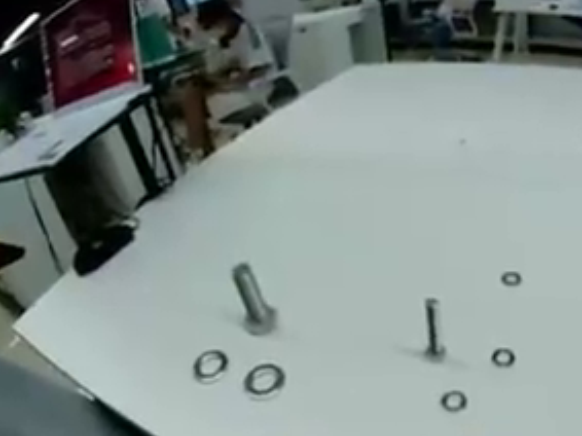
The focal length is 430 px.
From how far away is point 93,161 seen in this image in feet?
7.984

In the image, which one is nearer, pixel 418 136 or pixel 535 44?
pixel 418 136

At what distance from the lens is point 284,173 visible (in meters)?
0.719

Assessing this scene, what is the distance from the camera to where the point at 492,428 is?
254 mm

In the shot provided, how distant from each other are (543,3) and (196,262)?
10.736ft

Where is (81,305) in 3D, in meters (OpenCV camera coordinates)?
(-0.296, 0.111, 0.548)

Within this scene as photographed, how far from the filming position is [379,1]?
3957 mm

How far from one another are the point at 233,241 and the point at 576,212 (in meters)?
0.437

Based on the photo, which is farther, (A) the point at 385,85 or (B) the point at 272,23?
(B) the point at 272,23

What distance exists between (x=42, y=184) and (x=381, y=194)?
223.4 centimetres

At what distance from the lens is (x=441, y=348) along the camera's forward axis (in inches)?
12.98

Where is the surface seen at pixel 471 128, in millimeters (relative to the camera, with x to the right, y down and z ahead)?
(313, -165, 711)

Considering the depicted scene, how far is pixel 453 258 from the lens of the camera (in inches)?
16.85

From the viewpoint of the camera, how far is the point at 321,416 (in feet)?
1.012

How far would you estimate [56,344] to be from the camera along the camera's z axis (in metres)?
0.487

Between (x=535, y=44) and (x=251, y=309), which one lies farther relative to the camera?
(x=535, y=44)

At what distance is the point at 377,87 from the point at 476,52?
4152 mm

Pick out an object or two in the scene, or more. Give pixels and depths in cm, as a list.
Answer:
- bare stud (434,328): 31.4 cm
